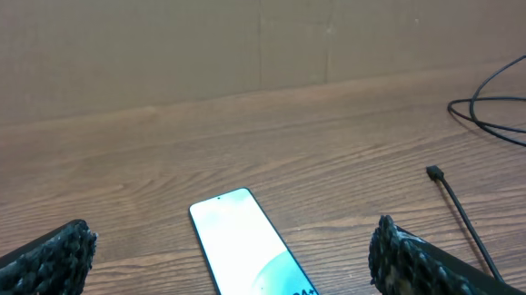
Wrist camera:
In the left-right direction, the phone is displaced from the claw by 1.5 cm right.
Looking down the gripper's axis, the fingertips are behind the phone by 11.6 cm.
